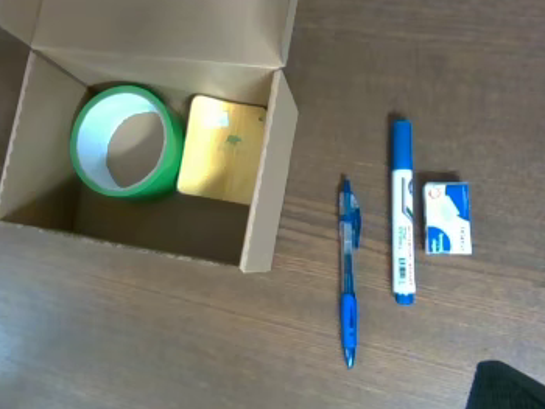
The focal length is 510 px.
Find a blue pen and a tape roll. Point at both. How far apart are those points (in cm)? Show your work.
Blue pen: at (351, 221), depth ≈ 39.6 cm
Tape roll: at (126, 101), depth ≈ 42.3 cm
Gap across the image ≈ 20.6 cm
Depth gap = 42.3 - 39.6 = 2.7 cm
Straight-line distance = sqrt(gap across the image^2 + depth gap^2) = sqrt(20.6^2 + 2.7^2) = 20.8 cm
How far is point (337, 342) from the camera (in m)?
0.395
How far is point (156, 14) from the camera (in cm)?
35.4
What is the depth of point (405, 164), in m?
0.384
